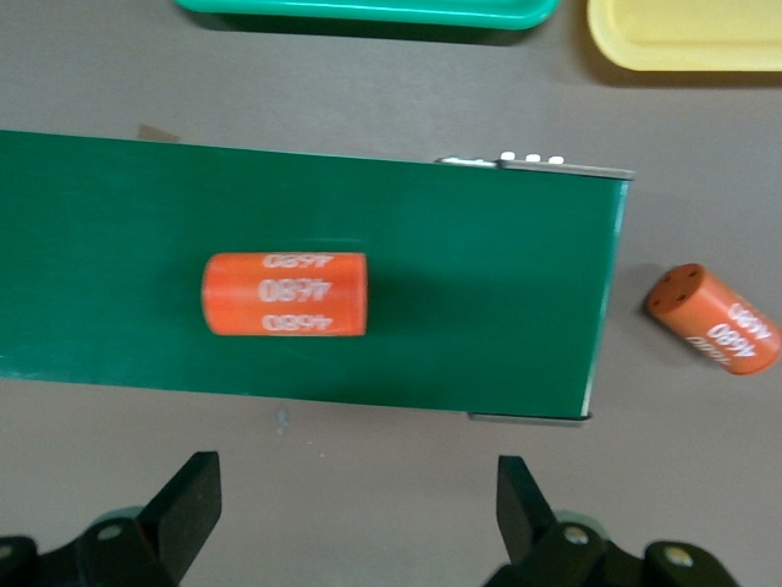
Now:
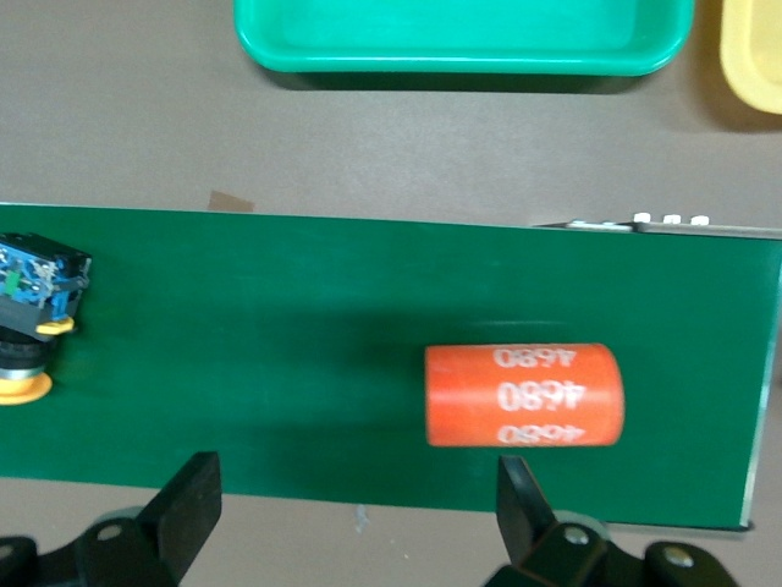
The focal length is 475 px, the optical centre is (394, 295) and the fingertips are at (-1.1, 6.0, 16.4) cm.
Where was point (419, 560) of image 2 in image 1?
[335, 459]
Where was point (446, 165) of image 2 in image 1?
[354, 107]
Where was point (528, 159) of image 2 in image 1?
[428, 103]
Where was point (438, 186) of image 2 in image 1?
[347, 126]
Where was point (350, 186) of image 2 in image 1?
[267, 124]
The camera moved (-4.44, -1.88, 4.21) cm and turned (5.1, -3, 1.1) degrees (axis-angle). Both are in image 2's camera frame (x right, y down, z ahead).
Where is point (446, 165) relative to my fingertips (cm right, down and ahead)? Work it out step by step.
Same point in image 1: (354, 107)
Lens distortion: small
Without the rotation = (354, 107) rotated by (-5.1, 3, -1.1) degrees = (377, 155)
Disparity in x = 377 - 446 = -69 px
Pixels from centre = 377 - 394 = -17 px
Depth = (focal length * move right - pixels from centre * move ahead) / disparity = (475 * (-4.44) - (-17) * 4.21) / (-69) = (-2109 - (-71.57)) / (-69) = -2037.43 / (-69) = 29.5 cm
Right of the camera = (x - centre x) * depth / focal length = (446 - 394) * 29.5 / 475 = 3.2 cm
Down from the camera = (y - centre y) * depth / focal length = (165 - 295) * 29.5 / 475 = -8.1 cm
Offset = (right, down, depth) - fingertips = (3.2, -8.1, 29.5) - (-1.1, 6.0, 16.4) = (4.3, -14.1, 13.1) cm
Between the fingers? no
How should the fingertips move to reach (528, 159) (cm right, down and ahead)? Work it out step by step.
Same point in image 1: (428, 103)
Lens distortion: small
Without the rotation = (428, 103) rotated by (-5.1, 3, -1.1) degrees = (448, 149)
Disparity in x = 448 - 528 = -80 px
Pixels from centre = 448 - 394 = 54 px
Depth = (focal length * move right - pixels from centre * move ahead) / disparity = (475 * (-4.44) - 54 * 4.21) / (-80) = (-2109 - 227.34) / (-80) = -2336.34 / (-80) = 29.2 cm
Right of the camera = (x - centre x) * depth / focal length = (528 - 394) * 29.2 / 475 = 8.2 cm
Down from the camera = (y - centre y) * depth / focal length = (159 - 295) * 29.2 / 475 = -8.4 cm
Offset = (right, down, depth) - fingertips = (8.2, -8.4, 29.2) - (-1.1, 6.0, 16.4) = (9.3, -14.4, 12.8) cm
Between the fingers? no
